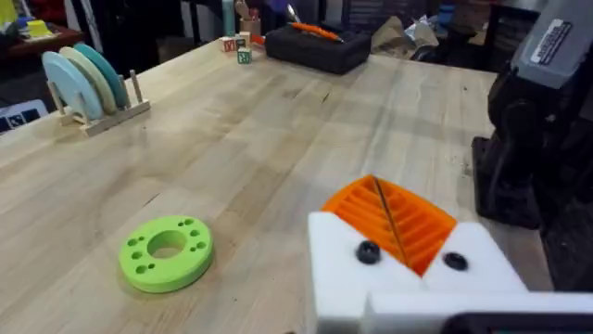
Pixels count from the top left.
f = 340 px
Question: how far away is point x=377, y=144 from the camera in this shot
In millimeters, please.
Answer: 551

Question: In this picture, how far from the camera is point x=109, y=93? In millimeters, please.
Answer: 536

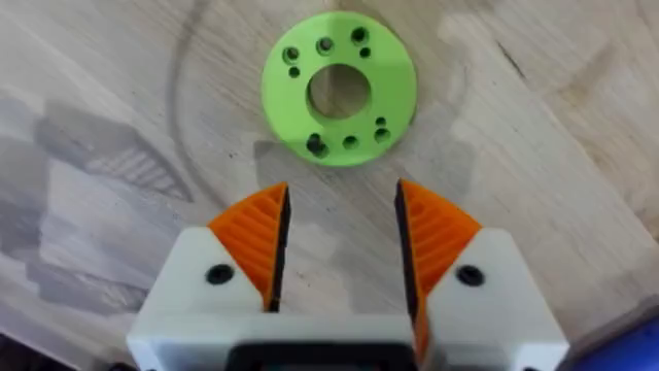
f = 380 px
Question: how far away is point x=3, y=263 from the camera in this shot
In millimeters, please.
Answer: 296

Question: In this picture, how far from the camera is point x=117, y=178? In millimeters, please.
Answer: 260

